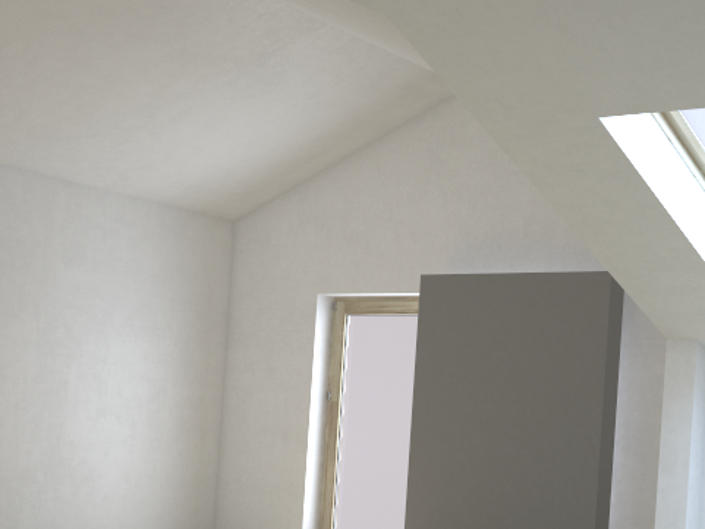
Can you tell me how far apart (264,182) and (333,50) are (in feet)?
6.30

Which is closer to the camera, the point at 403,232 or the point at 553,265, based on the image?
the point at 553,265

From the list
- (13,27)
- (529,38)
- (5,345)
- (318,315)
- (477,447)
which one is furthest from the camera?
(318,315)

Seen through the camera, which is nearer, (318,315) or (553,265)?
(553,265)

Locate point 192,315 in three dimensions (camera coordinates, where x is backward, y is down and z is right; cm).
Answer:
(-1103, 43, -128)

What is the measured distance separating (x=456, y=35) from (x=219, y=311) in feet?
19.8

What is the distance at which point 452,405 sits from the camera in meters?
9.27

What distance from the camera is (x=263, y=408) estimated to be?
10920 millimetres

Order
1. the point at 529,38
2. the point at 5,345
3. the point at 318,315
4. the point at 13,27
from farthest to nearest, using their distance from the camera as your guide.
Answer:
the point at 318,315, the point at 5,345, the point at 13,27, the point at 529,38

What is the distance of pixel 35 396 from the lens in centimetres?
989

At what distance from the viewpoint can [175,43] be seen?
8.77m

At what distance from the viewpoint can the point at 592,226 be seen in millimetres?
6571

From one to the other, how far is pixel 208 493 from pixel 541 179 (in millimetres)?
5669

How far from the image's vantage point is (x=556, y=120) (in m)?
5.85

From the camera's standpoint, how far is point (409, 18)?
18.3ft

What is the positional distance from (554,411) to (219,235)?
12.3 ft

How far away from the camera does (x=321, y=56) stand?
30.3 feet

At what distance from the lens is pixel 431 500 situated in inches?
365

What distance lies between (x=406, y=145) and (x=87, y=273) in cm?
258

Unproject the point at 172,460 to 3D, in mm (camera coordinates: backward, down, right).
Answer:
(-10787, 1593, -1449)

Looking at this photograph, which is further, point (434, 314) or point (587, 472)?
point (434, 314)

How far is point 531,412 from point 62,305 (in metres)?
3.61

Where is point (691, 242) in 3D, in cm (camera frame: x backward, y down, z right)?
(-638, -13, 167)
